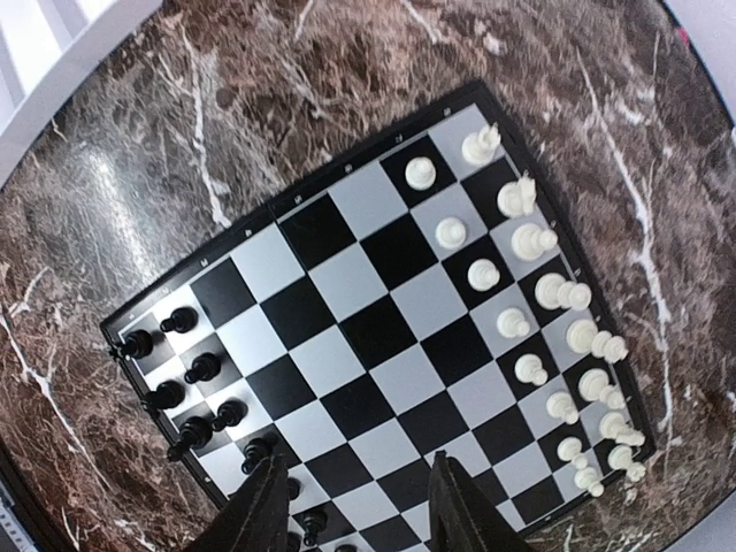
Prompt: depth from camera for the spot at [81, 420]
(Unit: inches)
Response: 9.7

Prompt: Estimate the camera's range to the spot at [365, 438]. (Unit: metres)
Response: 0.215

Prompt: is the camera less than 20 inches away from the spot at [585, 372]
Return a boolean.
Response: True

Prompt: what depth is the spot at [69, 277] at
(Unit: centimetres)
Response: 23.7

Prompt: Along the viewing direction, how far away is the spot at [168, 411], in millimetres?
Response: 221

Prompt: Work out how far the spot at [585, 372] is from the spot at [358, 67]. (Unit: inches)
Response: 9.0

